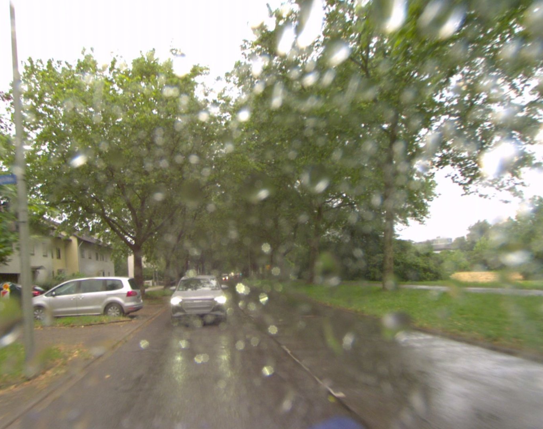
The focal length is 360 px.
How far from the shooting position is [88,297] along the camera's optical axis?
12628 millimetres

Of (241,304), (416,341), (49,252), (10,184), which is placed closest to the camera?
(10,184)

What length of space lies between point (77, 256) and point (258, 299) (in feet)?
93.8

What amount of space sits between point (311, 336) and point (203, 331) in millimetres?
3338

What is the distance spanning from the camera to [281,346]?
825cm

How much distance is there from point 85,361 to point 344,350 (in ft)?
17.8

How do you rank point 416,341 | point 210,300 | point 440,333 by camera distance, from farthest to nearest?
point 210,300, point 416,341, point 440,333

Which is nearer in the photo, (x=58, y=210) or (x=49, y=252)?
(x=58, y=210)

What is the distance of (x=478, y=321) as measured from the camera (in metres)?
10.1

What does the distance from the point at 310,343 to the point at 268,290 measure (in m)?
25.9

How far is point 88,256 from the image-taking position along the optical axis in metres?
43.8

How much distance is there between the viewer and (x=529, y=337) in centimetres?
804

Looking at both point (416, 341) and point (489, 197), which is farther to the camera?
point (489, 197)

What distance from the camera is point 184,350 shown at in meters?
7.78

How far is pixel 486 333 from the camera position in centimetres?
880

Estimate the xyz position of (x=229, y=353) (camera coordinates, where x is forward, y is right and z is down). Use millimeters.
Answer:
(7586, -931, 3019)

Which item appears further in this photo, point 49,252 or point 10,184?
point 49,252

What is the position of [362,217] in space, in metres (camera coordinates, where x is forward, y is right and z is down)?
(47.76, 10.38, 0.73)

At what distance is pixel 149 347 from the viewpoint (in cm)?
807

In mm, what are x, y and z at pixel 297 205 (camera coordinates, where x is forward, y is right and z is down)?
(30222, 1738, -562)

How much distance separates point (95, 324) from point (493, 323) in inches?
449

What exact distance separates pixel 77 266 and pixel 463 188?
128ft

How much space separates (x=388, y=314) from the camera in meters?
12.5
